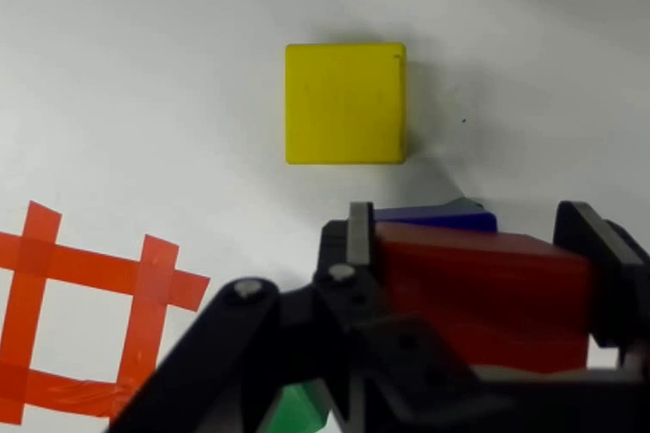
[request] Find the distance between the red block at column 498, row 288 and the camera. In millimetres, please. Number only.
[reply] 142
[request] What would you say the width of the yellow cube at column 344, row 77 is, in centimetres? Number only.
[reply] 4.8
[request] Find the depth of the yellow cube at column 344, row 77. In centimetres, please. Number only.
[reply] 23.9
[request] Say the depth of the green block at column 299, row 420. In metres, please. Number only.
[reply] 0.241
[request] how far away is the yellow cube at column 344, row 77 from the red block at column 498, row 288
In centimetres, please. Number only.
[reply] 12.3
